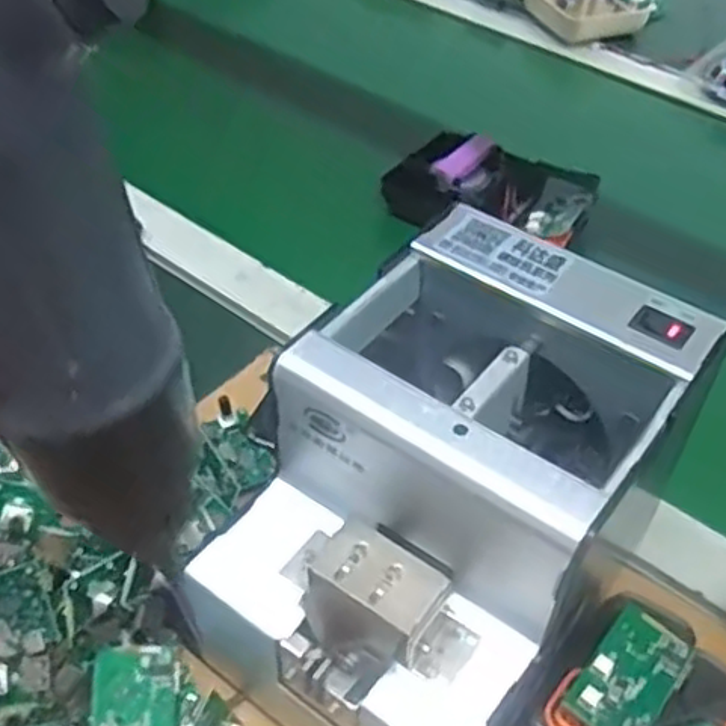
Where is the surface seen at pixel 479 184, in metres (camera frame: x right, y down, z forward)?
(0.081, -0.124, 0.611)

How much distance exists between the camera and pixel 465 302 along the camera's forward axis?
372mm

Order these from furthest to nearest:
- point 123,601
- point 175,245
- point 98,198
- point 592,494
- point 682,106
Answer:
point 682,106 > point 175,245 > point 123,601 > point 592,494 > point 98,198

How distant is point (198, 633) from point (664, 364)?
217mm

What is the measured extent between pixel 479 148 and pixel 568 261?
0.30 m

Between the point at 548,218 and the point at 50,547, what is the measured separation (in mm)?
387

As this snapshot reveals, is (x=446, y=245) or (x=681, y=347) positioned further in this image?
(x=446, y=245)

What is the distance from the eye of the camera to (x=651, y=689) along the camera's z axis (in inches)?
12.96

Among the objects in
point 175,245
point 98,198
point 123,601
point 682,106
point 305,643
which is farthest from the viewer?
point 682,106

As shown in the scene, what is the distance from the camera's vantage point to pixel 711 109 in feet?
2.51

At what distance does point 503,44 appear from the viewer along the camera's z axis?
0.91 meters

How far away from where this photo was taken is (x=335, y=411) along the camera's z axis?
0.30m

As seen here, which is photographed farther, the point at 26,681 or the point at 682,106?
the point at 682,106

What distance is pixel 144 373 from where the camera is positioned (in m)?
0.13

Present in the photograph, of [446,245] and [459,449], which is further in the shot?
[446,245]

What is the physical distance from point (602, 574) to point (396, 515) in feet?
0.39

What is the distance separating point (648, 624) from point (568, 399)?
96mm

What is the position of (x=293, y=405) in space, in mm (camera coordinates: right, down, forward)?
(-24, 15, 310)

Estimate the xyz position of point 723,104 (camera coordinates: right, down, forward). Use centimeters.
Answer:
(31.1, -22.2, 75.6)

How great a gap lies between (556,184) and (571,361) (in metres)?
0.32

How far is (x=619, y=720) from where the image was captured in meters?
0.32

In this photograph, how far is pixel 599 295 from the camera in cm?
33.1

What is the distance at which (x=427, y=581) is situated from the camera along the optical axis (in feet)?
0.95
